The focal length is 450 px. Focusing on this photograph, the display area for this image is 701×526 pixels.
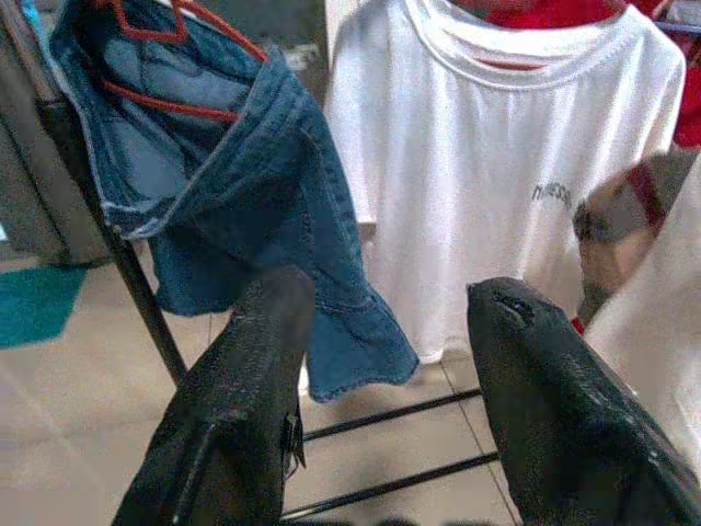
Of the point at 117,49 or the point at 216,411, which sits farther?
the point at 117,49

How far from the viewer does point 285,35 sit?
2.915 feet

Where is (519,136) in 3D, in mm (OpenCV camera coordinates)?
(187, -144, 484)

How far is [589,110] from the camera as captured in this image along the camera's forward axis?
44.5cm

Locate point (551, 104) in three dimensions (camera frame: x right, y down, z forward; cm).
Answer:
(21.0, -16.9, 45.6)

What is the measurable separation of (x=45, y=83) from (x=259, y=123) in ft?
0.671

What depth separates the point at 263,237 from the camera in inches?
17.87

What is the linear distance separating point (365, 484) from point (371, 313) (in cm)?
55.2

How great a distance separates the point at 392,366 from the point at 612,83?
36.0 cm

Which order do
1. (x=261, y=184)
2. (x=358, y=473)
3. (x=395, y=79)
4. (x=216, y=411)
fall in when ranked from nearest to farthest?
(x=216, y=411), (x=261, y=184), (x=395, y=79), (x=358, y=473)

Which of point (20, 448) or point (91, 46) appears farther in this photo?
point (20, 448)

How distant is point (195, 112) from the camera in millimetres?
395

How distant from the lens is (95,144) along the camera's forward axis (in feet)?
1.255

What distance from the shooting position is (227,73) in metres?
0.387

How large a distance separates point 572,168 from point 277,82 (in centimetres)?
33.7

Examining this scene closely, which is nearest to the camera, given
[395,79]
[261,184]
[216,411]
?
[216,411]

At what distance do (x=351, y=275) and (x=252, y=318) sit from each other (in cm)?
33.1

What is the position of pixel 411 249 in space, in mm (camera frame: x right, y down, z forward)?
(81, -22, 599)

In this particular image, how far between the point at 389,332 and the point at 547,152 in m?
0.263

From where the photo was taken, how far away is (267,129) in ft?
1.082

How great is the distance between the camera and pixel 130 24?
15.49 inches

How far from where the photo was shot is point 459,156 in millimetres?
523

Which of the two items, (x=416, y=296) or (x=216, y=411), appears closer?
(x=216, y=411)
